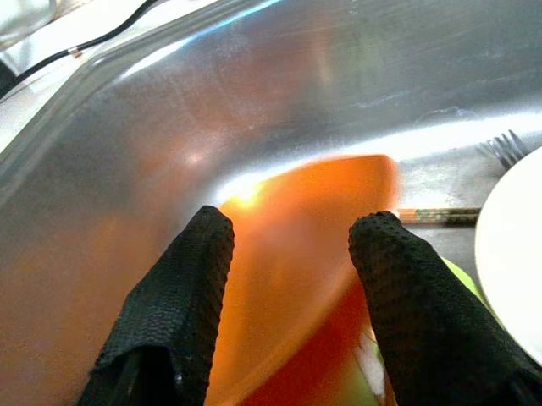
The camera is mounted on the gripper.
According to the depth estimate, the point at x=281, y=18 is 0.26 metres from the camera.
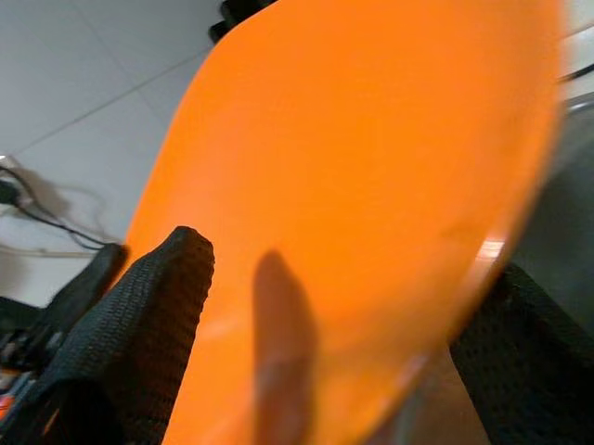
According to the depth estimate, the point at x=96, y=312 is 0.06 metres from the camera.
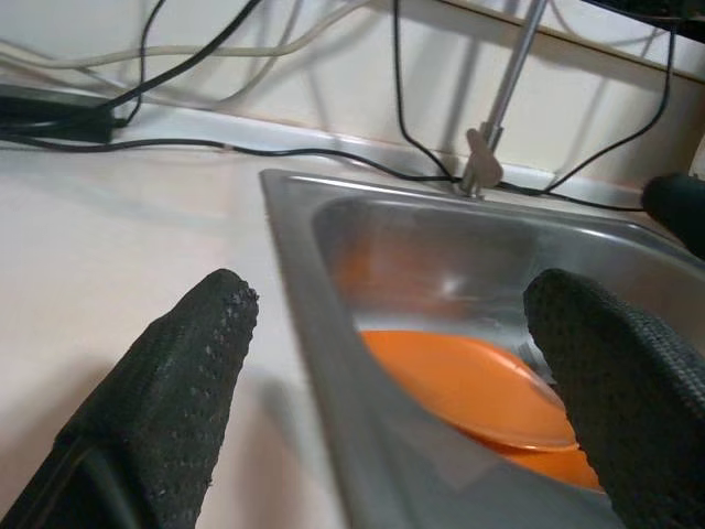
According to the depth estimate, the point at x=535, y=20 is 0.46 metres from the camera.
